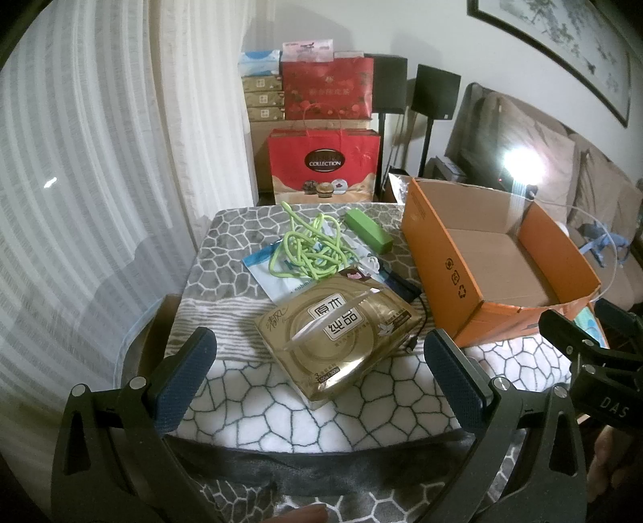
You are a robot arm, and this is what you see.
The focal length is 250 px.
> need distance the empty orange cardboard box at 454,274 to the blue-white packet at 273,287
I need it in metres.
0.224 m
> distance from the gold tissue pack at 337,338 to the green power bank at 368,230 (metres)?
0.215 m
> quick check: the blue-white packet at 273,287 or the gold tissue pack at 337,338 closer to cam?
the gold tissue pack
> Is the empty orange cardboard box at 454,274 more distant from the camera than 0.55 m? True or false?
false
